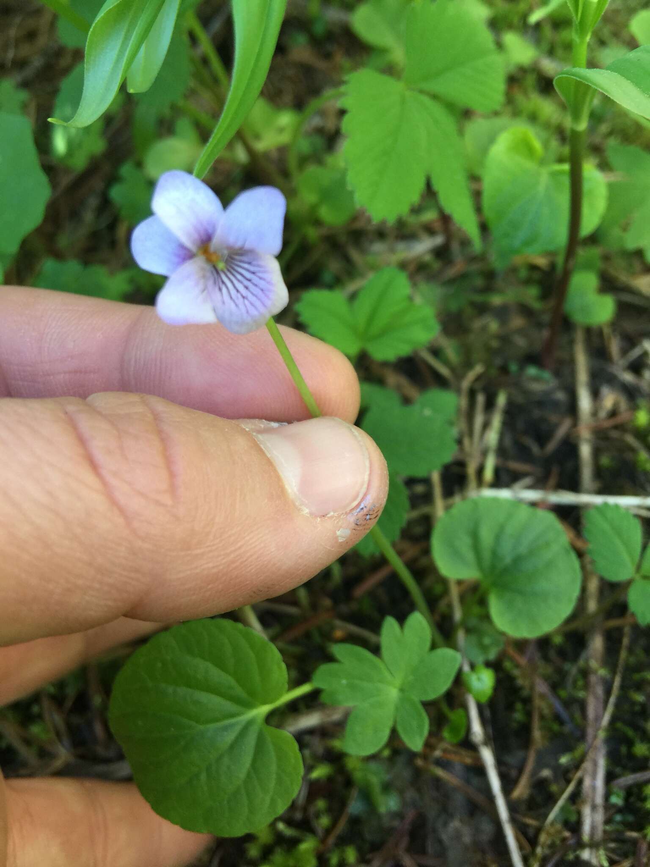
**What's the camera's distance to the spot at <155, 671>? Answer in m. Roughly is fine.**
0.15 meters

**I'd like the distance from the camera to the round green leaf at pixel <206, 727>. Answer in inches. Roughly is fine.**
6 inches

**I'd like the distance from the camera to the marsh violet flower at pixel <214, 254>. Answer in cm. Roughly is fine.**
13 centimeters

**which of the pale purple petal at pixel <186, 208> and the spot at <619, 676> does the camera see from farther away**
the spot at <619, 676>

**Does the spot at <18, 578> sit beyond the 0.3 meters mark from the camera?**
no

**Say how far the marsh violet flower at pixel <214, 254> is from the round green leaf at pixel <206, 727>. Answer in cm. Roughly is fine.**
7 centimeters

